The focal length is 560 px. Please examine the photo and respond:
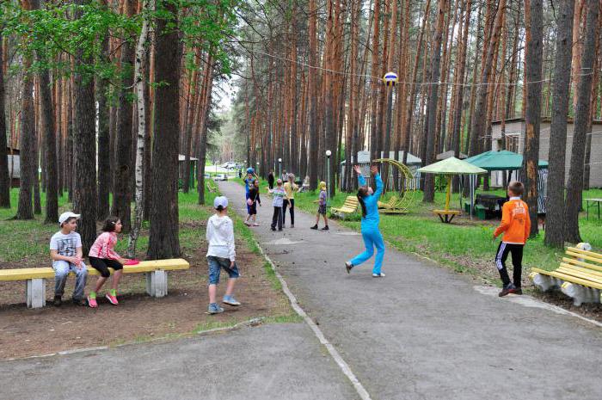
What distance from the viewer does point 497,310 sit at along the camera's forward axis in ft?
24.1

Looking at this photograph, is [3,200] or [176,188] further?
[3,200]

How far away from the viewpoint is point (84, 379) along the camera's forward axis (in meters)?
4.82

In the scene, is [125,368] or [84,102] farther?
[84,102]

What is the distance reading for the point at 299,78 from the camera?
4944 cm

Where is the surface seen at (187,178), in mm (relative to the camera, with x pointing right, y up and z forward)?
(-7279, 1373, 36000)

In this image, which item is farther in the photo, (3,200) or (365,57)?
(365,57)

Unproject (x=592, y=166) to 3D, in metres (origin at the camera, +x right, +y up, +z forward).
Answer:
(18.47, 2.13, 35.75)

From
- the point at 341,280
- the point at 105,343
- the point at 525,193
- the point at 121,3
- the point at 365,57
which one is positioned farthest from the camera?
the point at 365,57

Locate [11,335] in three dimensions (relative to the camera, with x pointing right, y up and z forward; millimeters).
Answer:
(-3350, -1563, 6523)

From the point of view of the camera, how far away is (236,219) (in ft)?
66.3

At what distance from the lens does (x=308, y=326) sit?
6.30 metres

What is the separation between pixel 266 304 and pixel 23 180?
602 inches

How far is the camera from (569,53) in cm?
1288

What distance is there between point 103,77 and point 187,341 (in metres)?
6.81

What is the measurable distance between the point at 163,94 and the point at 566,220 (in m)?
9.76

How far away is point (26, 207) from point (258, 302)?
1499 cm

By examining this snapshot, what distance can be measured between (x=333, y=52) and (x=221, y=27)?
19841 millimetres

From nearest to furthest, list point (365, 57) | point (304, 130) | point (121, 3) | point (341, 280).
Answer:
point (341, 280), point (121, 3), point (365, 57), point (304, 130)

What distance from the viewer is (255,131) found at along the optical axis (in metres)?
73.8

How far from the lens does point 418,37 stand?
3666cm

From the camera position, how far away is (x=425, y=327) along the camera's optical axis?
643cm

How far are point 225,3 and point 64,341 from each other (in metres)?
6.09
